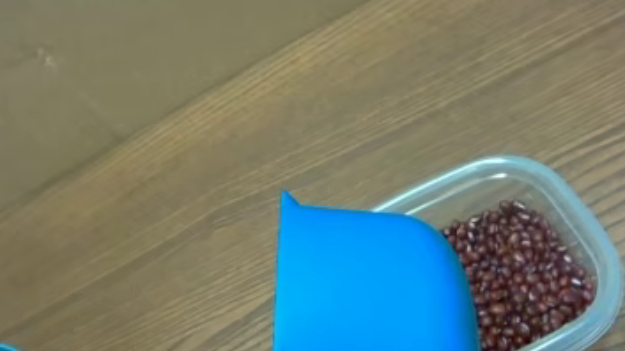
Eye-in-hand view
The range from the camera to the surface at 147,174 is 54.9 centimetres.
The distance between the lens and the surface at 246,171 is 49.8 centimetres.
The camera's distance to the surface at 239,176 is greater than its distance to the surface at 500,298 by 19.9 centimetres.
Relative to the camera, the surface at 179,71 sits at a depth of 56.1 centimetres.
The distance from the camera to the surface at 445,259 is 11.9 centimetres.
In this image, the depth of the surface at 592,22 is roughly 44.0 centimetres.
